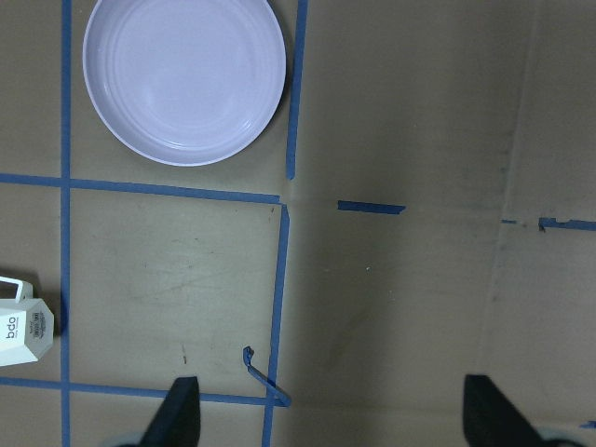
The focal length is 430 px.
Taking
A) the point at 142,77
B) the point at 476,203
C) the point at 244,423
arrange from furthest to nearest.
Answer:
the point at 244,423
the point at 476,203
the point at 142,77

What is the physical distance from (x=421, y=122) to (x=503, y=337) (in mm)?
265

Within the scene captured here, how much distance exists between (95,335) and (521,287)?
48.9cm

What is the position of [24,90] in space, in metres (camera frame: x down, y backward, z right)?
(-0.139, -0.450, -0.291)

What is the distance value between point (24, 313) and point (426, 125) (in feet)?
1.502

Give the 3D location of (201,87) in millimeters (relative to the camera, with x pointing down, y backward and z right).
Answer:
(-141, -447, -104)

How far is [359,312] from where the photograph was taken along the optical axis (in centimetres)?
49.2

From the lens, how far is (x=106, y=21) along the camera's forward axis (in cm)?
42.5

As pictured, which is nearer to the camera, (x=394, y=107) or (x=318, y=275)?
(x=394, y=107)

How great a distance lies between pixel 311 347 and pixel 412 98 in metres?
0.299

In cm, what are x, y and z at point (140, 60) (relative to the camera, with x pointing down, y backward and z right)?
(-16.7, -44.1, -16.6)

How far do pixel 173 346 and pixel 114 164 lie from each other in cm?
21.6

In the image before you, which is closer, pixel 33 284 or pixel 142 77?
pixel 142 77

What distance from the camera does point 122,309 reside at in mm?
489

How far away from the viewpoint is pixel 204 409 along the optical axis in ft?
1.673

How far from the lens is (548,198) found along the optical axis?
472 millimetres

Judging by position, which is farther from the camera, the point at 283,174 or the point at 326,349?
the point at 326,349

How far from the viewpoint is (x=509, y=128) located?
1.508 feet

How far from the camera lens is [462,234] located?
18.81 inches

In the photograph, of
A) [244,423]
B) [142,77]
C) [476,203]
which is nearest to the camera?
[142,77]

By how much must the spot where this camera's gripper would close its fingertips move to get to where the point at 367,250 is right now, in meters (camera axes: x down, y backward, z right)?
(-0.027, -0.320, 0.061)

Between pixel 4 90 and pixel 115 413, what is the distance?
381 mm

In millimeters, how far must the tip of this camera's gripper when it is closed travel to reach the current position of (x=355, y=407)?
389

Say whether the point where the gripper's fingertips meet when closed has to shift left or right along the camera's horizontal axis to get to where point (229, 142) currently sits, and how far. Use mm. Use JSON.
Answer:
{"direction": "left", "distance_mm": 87}

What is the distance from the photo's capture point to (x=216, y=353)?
499 mm

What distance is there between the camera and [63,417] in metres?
0.511

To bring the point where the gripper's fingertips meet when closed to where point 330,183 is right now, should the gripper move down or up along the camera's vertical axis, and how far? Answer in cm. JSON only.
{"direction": "up", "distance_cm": 10.1}
